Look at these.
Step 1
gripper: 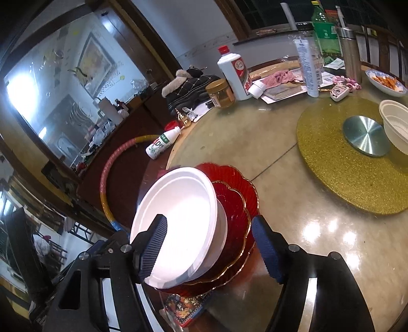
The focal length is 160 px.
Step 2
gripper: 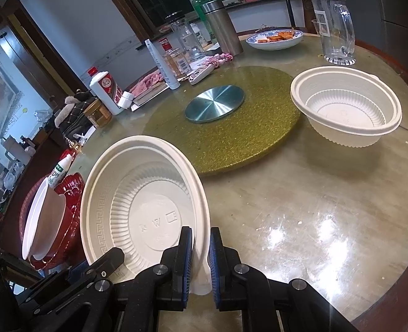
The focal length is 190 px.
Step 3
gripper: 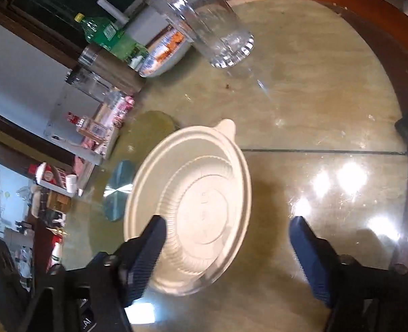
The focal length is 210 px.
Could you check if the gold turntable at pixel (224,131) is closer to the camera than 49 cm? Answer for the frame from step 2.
yes
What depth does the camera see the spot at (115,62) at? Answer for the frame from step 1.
100.7 cm from the camera.
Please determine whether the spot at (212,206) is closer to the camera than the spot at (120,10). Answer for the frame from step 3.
yes
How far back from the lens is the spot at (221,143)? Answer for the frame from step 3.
It's 16.1 cm away.
